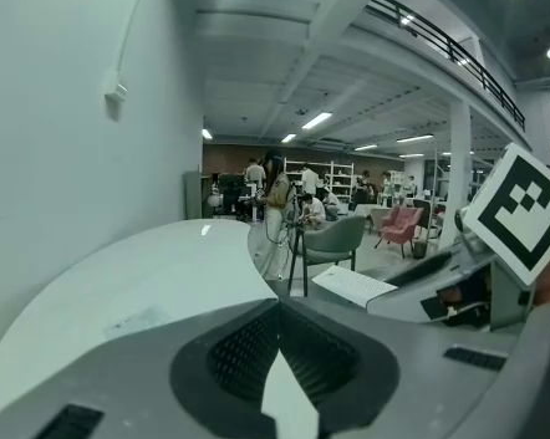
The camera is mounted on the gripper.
Input: If I'm looking through this camera, how far away is point [290, 88]?
Output: 259.4 cm
Input: Would you say point [177, 268] sits under 100 cm away from the camera?
Output: yes
Input: Would you say point [362, 210] or point [156, 224] is farther from the camera?
Output: point [362, 210]
Input: Which sits in front relative to the camera, point [177, 64] or point [203, 249]?
Output: point [203, 249]
